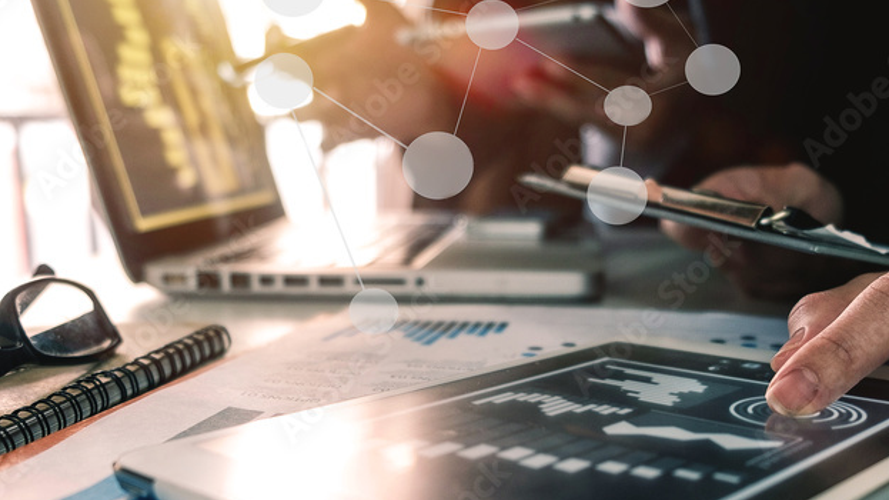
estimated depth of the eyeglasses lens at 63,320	42.1 centimeters
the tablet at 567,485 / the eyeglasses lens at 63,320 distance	27.7 centimeters
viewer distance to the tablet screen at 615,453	27.7 centimeters
